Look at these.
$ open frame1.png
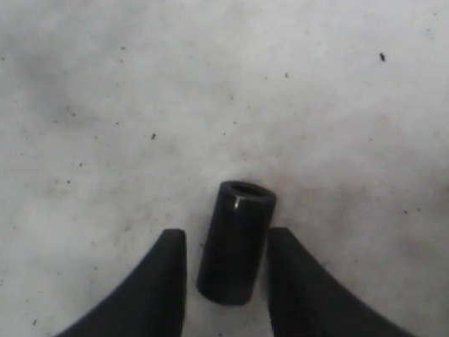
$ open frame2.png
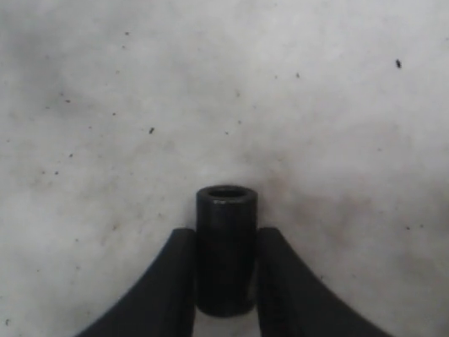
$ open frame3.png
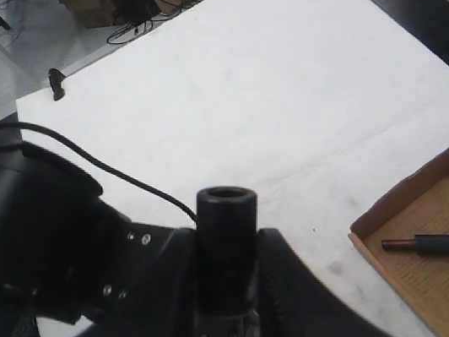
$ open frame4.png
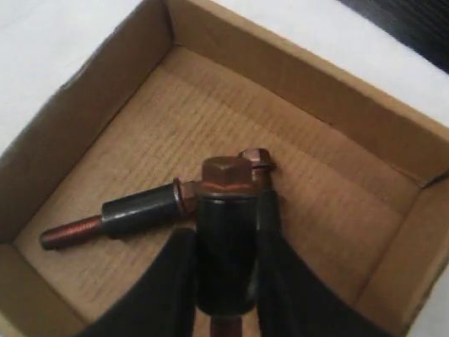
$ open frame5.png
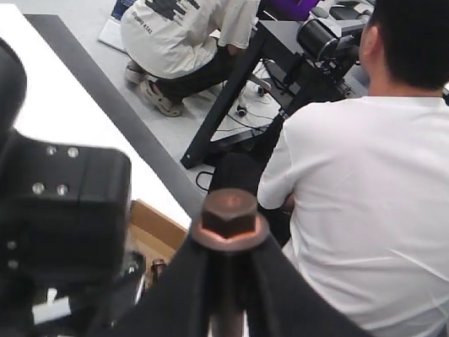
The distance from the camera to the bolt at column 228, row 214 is 98 mm.
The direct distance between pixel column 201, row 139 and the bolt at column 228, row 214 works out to 1675 mm.
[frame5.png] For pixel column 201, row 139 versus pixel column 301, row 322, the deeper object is pixel column 201, row 139.
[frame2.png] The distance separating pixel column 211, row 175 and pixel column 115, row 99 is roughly 37 mm.
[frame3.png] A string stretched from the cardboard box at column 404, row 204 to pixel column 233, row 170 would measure 207 mm.
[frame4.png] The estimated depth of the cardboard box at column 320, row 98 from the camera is 192 mm.
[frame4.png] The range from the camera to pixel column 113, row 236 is 192 mm.
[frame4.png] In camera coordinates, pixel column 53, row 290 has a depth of 196 mm.
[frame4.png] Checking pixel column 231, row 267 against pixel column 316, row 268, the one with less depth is pixel column 231, row 267.
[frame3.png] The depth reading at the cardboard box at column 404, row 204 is 436 mm.
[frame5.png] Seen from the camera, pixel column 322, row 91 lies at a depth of 1297 mm.
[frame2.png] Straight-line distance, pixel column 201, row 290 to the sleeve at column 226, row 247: 15 mm.
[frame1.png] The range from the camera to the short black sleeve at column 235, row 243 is 121 mm.
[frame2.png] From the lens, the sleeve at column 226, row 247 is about 112 mm away.
